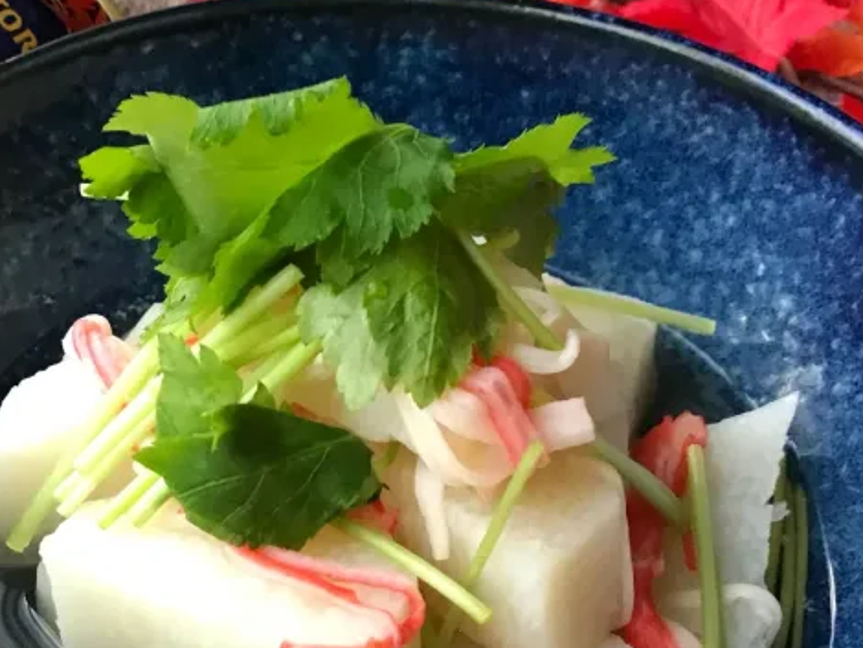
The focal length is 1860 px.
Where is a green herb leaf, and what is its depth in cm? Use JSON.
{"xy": [221, 175], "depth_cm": 27.6}
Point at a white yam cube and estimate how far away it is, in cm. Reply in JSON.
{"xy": [226, 645], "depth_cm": 25.7}
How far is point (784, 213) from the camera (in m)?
0.307
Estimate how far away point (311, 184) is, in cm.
26.9
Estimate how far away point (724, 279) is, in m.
0.319
